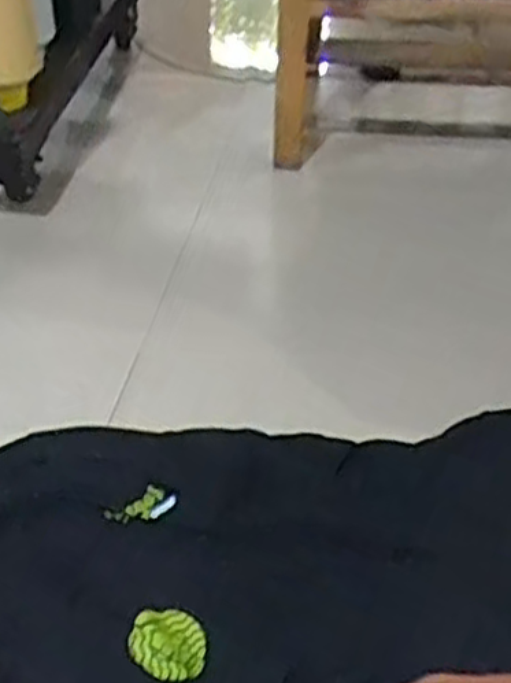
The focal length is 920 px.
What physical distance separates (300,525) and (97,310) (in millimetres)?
623

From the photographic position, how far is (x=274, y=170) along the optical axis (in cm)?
148.4

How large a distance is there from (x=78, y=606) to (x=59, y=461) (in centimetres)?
19.8

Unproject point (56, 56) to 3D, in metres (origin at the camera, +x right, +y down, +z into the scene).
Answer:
(-0.294, -0.418, 1.375)

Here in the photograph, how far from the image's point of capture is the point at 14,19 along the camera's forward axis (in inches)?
49.80

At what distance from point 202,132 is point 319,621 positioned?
39.46 inches

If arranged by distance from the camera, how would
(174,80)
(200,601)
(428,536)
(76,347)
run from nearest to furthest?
1. (200,601)
2. (428,536)
3. (76,347)
4. (174,80)

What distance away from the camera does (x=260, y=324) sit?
4.029 ft

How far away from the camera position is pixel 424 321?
1.140 metres

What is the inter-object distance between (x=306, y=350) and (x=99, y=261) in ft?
1.186

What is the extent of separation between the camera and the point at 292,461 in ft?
3.101

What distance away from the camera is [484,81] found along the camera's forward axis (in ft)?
5.426

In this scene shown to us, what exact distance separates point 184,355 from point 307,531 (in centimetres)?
49.7

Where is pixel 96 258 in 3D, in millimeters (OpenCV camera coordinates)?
(-236, -123, 1370)

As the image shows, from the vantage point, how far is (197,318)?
1285 mm

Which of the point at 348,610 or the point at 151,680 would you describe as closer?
the point at 151,680

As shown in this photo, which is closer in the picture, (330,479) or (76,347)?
(330,479)

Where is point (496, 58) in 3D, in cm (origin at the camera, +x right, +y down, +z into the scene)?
(39.2, -46.0, 157.6)

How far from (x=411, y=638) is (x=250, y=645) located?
0.155 meters

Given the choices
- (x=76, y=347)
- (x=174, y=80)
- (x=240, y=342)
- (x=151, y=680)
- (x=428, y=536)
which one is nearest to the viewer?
(x=151, y=680)

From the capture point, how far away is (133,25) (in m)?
1.809

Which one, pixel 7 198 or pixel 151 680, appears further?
pixel 7 198

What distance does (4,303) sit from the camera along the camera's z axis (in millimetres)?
1415
